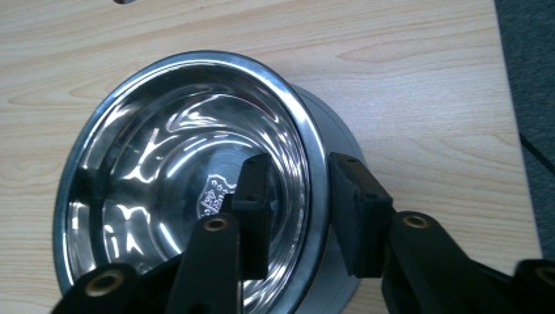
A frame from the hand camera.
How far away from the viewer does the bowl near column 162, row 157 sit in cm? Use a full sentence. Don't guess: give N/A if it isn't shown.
The bowl near column 162, row 157 has a depth from the camera of 16.4 cm.
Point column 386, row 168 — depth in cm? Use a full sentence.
The picture puts point column 386, row 168 at a depth of 14.6 cm.
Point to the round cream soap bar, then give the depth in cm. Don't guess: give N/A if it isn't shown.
N/A
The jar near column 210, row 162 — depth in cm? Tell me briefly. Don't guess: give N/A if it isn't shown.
N/A
